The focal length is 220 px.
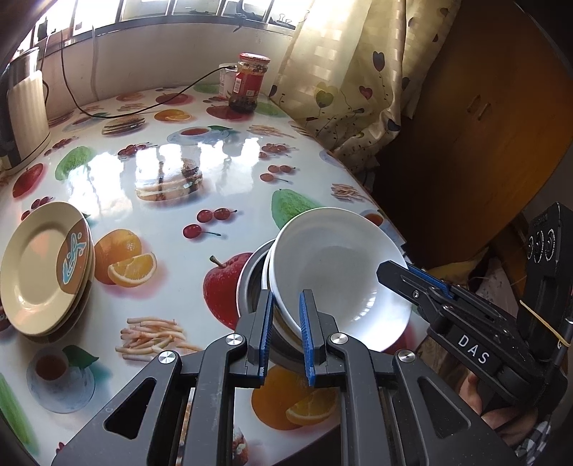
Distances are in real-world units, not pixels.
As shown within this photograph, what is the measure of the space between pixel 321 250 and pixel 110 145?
375 millimetres

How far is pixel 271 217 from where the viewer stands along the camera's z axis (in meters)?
0.271

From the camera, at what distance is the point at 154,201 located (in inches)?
9.06

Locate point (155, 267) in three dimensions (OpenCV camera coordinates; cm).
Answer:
(-12.7, 2.7, 18.9)

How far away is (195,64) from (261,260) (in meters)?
0.608

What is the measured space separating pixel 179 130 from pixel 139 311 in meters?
0.314

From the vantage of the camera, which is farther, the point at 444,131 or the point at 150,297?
the point at 444,131

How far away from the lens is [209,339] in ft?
0.559

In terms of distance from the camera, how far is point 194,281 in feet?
0.645

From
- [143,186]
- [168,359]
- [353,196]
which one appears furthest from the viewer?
[353,196]

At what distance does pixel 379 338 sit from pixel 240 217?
19.6 cm

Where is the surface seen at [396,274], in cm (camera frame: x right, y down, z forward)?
(8.1, 2.5, 14.4)

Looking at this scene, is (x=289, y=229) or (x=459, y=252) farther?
(x=459, y=252)

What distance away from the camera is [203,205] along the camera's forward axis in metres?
0.250

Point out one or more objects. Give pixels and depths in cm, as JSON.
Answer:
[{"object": "table", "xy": [172, 172], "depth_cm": 26.4}, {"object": "steel bowl", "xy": [251, 283], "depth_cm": 17.4}, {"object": "red-lidded jar", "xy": [249, 82], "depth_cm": 36.9}, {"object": "curtain", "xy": [351, 79], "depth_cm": 52.1}]

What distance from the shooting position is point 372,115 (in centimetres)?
57.4

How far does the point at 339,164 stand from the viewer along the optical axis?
1.312 feet

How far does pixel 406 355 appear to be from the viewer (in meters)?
0.064
